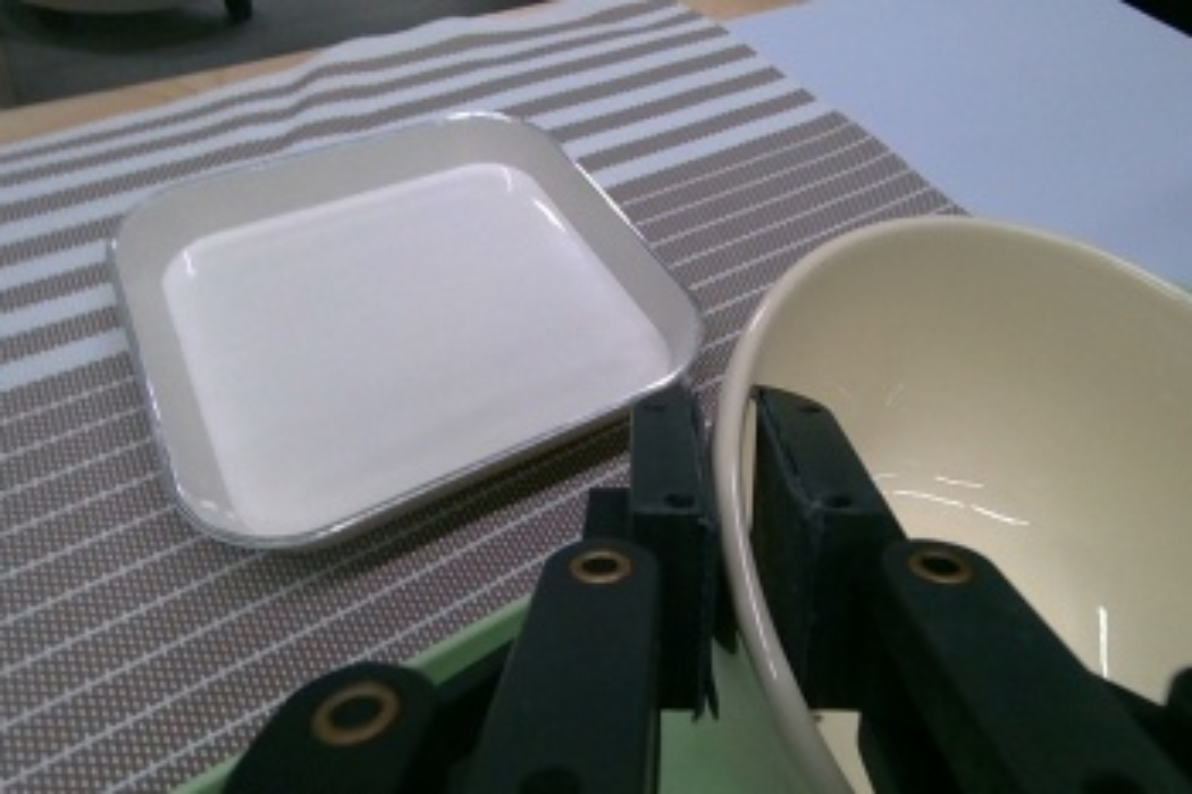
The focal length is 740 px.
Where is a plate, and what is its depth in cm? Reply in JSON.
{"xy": [403, 304], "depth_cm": 24.0}
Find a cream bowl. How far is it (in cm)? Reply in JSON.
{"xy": [1091, 434], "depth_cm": 13.0}
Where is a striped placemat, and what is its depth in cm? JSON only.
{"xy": [124, 635], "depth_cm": 16.9}
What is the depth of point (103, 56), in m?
1.336
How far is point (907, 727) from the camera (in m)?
0.064
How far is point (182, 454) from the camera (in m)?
0.188
